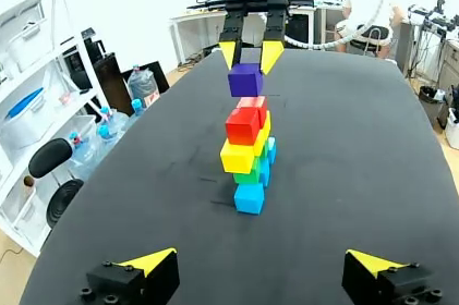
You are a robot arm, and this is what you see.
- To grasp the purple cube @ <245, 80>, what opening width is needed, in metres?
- 0.036 metres
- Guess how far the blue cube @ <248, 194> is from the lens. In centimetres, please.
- 28.4 centimetres
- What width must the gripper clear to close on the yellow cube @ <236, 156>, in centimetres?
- 3.5 centimetres
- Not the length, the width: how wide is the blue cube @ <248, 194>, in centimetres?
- 3.5 centimetres
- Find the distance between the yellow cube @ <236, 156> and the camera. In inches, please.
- 9.9 inches
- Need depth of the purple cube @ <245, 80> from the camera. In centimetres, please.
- 22.8 centimetres
